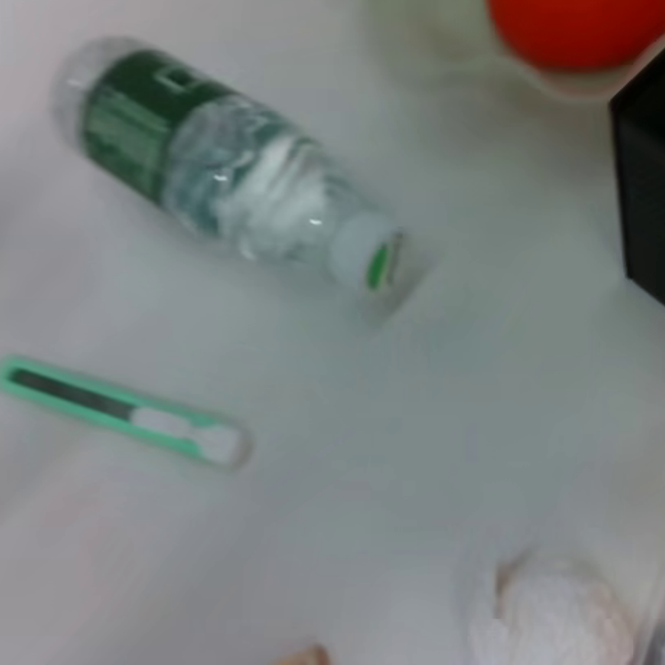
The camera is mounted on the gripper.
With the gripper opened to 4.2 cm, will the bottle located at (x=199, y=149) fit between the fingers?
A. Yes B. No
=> B. No
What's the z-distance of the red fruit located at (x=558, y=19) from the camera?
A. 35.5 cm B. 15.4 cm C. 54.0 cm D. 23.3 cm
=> A. 35.5 cm
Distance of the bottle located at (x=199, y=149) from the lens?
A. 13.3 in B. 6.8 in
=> A. 13.3 in
